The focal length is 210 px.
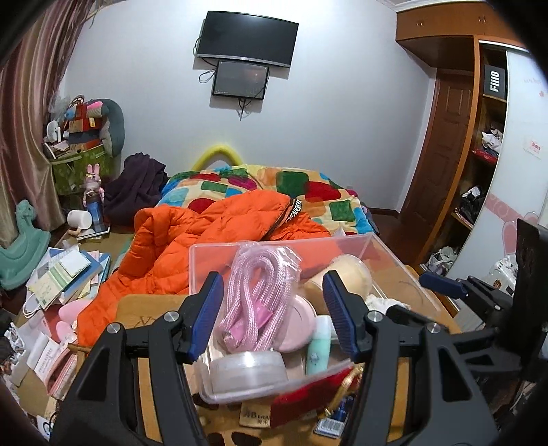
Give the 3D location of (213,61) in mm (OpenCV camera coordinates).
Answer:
(-466, -1221, 1218)

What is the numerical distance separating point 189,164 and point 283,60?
3.749ft

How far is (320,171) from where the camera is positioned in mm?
1944

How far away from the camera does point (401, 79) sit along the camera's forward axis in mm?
1528

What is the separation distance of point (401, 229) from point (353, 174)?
90.6cm

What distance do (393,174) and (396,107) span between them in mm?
802

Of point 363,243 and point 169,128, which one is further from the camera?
point 169,128

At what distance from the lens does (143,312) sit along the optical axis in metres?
0.20

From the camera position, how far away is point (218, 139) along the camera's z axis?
1.58 meters

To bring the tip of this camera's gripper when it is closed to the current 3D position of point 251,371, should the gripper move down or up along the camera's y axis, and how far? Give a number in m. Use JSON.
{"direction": "down", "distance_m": 0.073}

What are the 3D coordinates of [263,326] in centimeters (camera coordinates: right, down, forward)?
(-1.0, 9.4, 17.3)

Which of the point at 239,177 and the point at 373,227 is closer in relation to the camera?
the point at 239,177

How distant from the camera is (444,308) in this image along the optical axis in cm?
27.6

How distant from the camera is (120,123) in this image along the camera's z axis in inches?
47.12

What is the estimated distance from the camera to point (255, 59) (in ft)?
4.06

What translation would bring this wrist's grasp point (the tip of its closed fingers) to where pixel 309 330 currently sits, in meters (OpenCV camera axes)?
(0.032, 0.066, 0.044)

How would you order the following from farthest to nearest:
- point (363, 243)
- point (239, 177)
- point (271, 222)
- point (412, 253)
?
point (412, 253), point (239, 177), point (271, 222), point (363, 243)

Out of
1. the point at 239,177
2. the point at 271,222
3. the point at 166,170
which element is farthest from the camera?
the point at 166,170

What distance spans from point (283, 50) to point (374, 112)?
106.4 cm

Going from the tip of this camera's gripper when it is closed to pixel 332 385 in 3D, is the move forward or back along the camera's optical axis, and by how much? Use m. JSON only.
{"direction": "back", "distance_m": 0.026}

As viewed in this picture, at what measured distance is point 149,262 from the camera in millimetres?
378

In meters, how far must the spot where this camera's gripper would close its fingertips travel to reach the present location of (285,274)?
0.06

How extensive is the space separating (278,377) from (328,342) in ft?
0.28

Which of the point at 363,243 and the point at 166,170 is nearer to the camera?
the point at 363,243

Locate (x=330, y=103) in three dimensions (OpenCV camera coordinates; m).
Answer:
(0.497, -1.037, 1.603)

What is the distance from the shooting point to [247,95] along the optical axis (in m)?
1.38

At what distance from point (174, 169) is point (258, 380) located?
180.1 centimetres
